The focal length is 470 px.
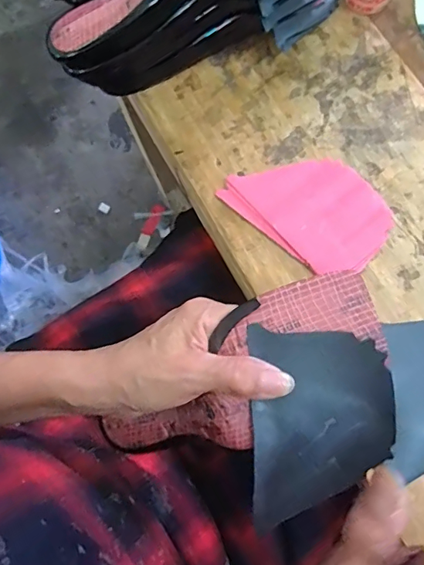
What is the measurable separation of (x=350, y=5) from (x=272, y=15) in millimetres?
120

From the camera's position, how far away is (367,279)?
39.2 cm

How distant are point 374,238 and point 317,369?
158 mm

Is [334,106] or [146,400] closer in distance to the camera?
[146,400]

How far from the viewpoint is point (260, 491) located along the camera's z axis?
290mm

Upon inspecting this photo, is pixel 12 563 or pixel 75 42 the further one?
pixel 75 42

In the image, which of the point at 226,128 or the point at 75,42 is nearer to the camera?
the point at 75,42

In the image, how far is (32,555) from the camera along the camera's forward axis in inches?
7.91

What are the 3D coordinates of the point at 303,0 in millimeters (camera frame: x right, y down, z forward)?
(83, -254, 405)

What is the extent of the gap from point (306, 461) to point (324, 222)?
0.196m

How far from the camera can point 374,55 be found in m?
0.436

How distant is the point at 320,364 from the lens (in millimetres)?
283

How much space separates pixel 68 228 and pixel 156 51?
0.813 metres

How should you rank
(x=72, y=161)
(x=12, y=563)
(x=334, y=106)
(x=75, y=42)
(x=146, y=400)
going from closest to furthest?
1. (x=12, y=563)
2. (x=146, y=400)
3. (x=75, y=42)
4. (x=334, y=106)
5. (x=72, y=161)

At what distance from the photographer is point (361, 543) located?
21.1 centimetres

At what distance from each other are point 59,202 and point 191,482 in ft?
2.966

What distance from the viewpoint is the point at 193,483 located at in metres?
0.426

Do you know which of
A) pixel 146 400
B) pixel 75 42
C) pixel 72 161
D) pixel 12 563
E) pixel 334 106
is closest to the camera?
pixel 12 563

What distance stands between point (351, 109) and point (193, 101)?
0.489 ft

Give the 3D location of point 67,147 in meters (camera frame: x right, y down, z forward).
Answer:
(-0.365, -0.345, 1.191)

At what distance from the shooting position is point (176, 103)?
43.8 cm

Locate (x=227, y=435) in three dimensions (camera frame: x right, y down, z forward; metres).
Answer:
(0.010, 0.095, 0.295)

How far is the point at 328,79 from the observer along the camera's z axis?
1.423 ft
